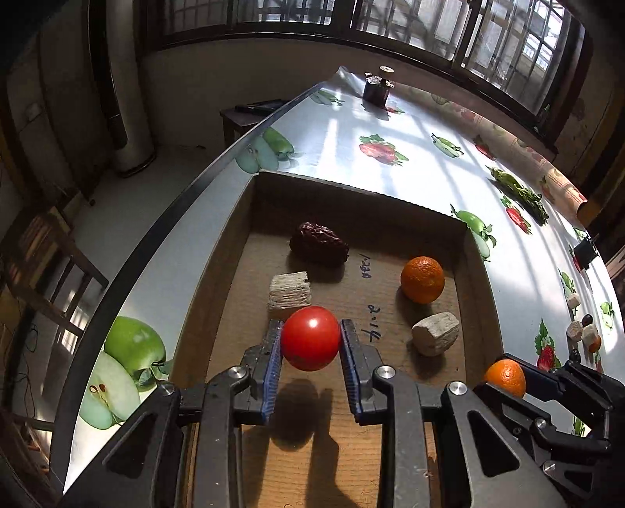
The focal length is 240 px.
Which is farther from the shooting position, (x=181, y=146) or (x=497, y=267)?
(x=181, y=146)

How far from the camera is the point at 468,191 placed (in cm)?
29.6

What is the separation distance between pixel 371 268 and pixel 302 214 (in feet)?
0.246

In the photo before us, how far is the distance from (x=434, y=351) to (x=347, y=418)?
0.236 ft

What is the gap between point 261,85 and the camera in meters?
1.028

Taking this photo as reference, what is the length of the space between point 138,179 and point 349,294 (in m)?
1.774

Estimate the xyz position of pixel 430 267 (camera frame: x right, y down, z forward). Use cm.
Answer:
(8.7, 0.3, 16.0)

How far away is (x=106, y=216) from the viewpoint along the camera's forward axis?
3.596 feet

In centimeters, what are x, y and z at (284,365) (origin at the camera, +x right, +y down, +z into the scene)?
(-1.7, 6.4, 13.9)

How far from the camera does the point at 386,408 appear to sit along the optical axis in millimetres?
63

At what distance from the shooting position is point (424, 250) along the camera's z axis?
0.685ft

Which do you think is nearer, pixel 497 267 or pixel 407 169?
pixel 497 267

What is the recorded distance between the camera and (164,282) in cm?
14.4

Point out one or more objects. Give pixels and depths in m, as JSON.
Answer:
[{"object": "pale ridged block", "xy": [290, 291], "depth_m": 0.138}, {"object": "cardboard tray", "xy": [484, 289], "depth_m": 0.159}, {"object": "tomato", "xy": [311, 338], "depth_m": 0.093}, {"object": "pale stubby cylinder", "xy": [436, 333], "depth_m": 0.138}]

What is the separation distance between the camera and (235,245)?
169 mm

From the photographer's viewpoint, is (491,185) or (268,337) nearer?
(268,337)

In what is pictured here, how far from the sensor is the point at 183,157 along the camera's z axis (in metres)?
1.448

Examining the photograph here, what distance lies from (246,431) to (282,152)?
0.889ft
